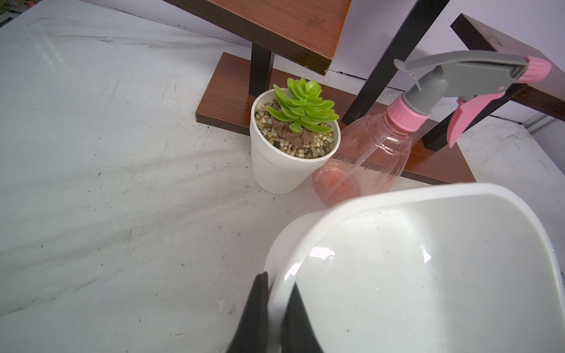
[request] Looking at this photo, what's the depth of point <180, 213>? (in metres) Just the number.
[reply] 0.207
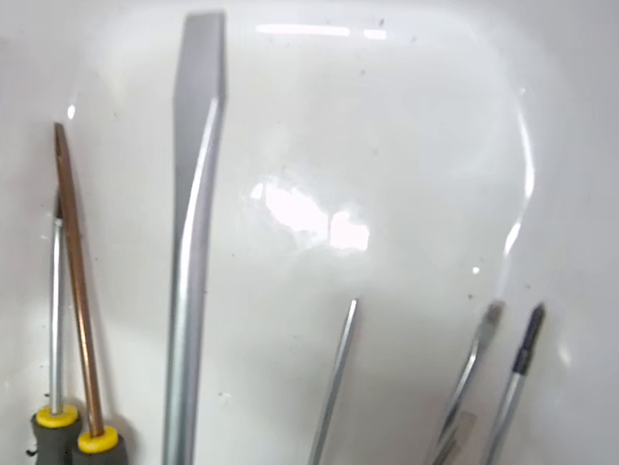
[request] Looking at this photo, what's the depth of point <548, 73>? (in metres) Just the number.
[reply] 0.136
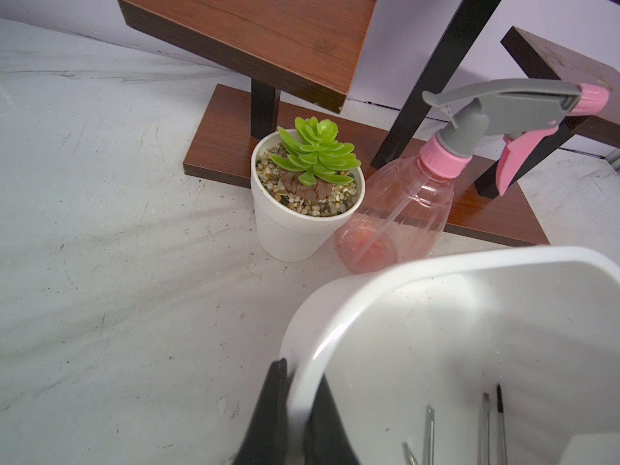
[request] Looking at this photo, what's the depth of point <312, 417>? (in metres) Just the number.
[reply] 0.069
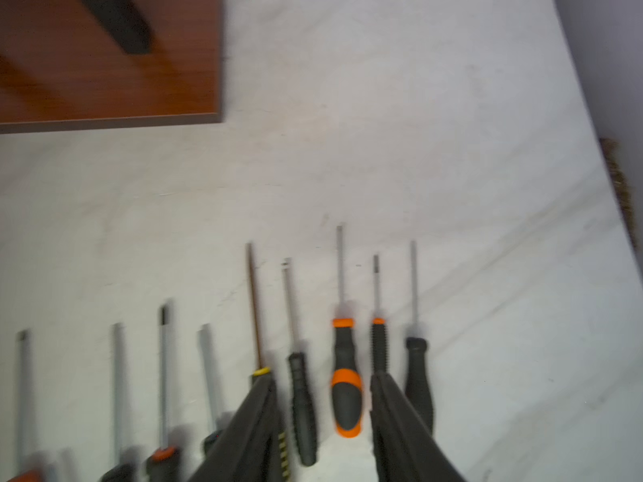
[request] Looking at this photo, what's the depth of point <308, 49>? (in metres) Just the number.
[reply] 0.277
